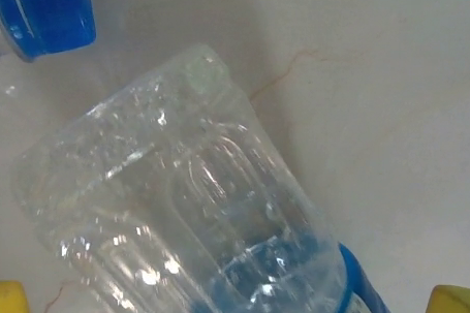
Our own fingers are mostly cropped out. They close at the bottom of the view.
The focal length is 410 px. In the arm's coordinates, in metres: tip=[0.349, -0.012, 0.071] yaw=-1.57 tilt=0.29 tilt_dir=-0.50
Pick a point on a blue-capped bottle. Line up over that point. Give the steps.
Blue-capped bottle: at (166, 196)
Going straight down, the gripper lands at: (227, 298)
Error right in the picture ≈ -0.014 m
Error up in the picture ≈ 0.011 m
Picture right, in the arm's axes = (cos(yaw), sin(yaw)) = (cos(-1.57), sin(-1.57)) = (0.001, -1.000)
Picture up, in the arm's axes = (-sin(yaw), cos(yaw)) = (1.000, 0.001)
Move = error right × picture right + error up × picture up = -0.014 × (0.001, -1.000) + 0.011 × (1.000, 0.001) = (0.011, 0.014) m
New position = tip + move = (0.349, -0.012) + (0.011, 0.014) = (0.360, 0.002) m
Length of the move = √(0.011² + 0.014²) = 0.018 m
Lined up already (within 0.02 m)? 0.018 < 0.02, so yes
